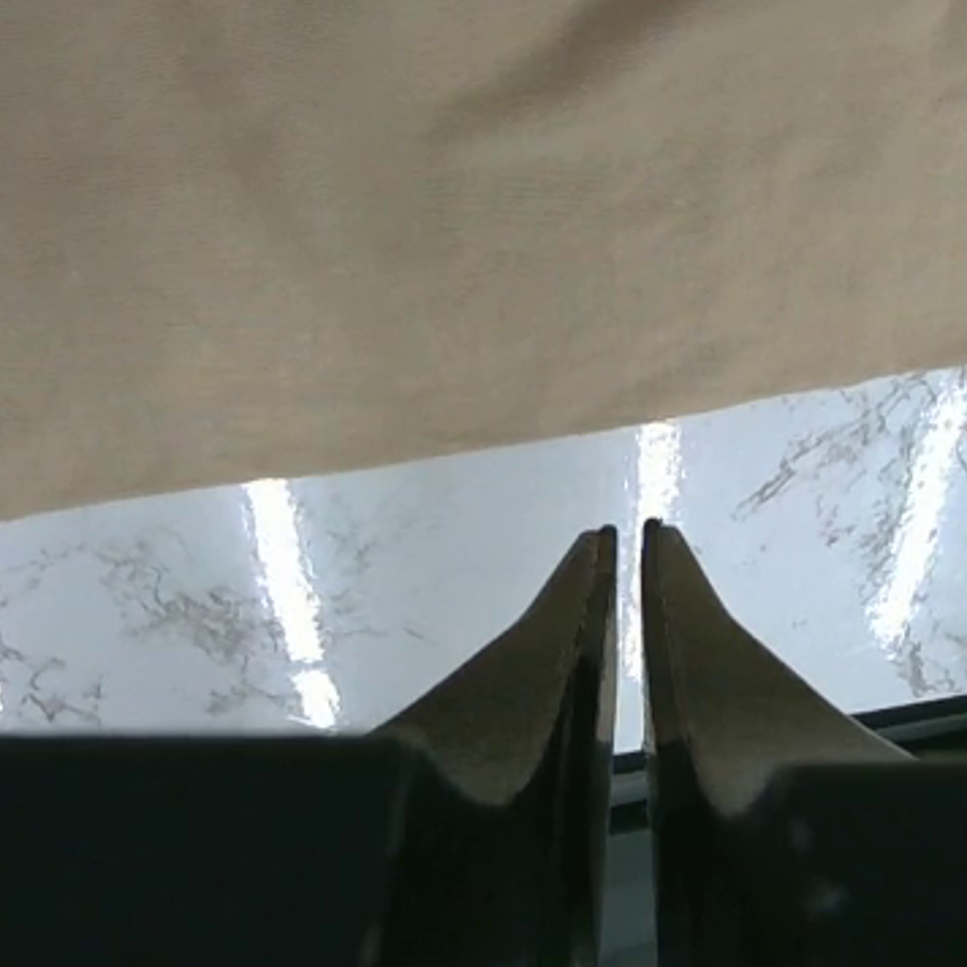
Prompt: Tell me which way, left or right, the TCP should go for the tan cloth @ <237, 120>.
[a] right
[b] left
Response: [b] left

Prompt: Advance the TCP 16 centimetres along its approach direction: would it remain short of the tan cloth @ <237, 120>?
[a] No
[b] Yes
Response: [a] No

